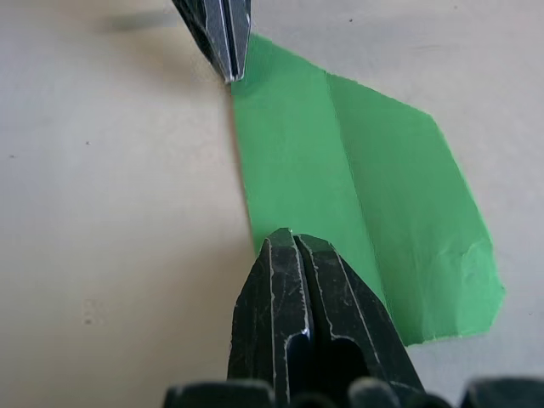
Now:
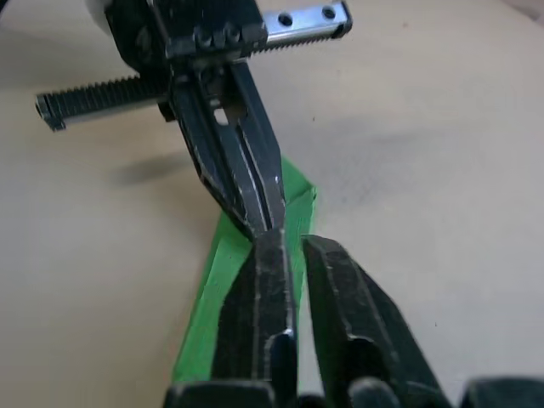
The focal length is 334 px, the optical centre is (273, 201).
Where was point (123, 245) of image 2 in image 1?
[150, 153]
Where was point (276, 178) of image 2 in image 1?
moved
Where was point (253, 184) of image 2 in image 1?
moved
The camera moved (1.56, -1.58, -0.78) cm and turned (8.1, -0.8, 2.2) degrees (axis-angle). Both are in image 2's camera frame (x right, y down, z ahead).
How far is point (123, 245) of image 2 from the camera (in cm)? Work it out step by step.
Same point in image 1: (150, 153)
Lens distortion: small
Corrected for the turn = (150, 153) rotated by (-8.1, 0.8, -2.2) degrees = (156, 205)
Shift in y = 205 - 245 = -40 px
Pixels from centre = 205 - 201 = 4 px
Depth = (focal length · move down - pixels from centre · move ahead) / shift = (334 · (-1.58) - 4 · (-0.78)) / (-40) = (-527.72 - (-3.12)) / (-40) = -524.6 / (-40) = 13.1 cm
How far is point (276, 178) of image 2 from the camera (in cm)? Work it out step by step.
Same point in image 1: it moved, so can't triangulate
Depth by eye ≈ 11.8 cm
